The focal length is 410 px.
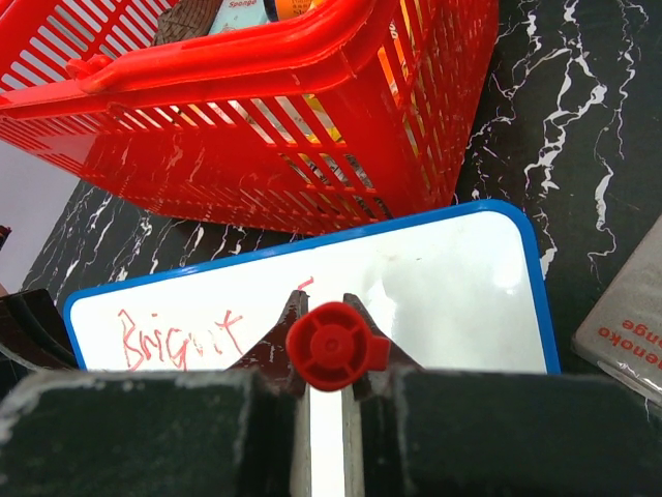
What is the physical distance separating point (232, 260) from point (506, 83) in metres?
0.321

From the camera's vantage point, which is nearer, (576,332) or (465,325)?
(465,325)

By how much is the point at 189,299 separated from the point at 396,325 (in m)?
0.124

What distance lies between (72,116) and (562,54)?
0.414 m

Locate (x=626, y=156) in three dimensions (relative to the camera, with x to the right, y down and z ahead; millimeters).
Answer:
(224, -74, 309)

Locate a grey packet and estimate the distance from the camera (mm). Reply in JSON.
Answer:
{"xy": [631, 322], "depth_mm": 238}

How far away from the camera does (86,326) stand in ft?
0.896

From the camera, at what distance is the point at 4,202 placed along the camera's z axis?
2.068 feet

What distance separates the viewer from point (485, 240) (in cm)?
18.4

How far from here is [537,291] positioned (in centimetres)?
18.1

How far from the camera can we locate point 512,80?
1.266 ft

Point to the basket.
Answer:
(260,104)

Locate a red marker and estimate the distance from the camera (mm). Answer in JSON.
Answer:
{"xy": [329, 347], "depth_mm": 75}

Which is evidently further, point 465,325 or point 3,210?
point 3,210

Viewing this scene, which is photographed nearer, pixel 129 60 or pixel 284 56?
pixel 284 56

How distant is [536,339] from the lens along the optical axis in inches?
7.33

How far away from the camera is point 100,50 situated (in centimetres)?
45.6

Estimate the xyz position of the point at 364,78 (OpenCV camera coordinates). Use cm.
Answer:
(1.1, -6.8, 15.6)

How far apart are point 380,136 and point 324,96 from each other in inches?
1.55

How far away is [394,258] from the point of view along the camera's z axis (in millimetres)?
200
